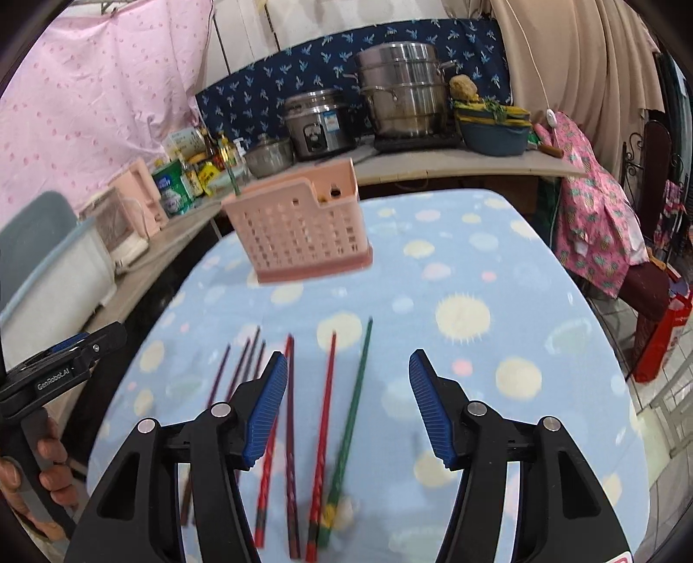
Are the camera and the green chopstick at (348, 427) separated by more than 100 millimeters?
yes
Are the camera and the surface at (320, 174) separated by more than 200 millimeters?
yes
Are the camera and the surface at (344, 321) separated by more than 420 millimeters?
no
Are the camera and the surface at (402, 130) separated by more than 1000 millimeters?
no
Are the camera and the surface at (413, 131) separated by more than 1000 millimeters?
no
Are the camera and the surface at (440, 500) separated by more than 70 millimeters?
yes
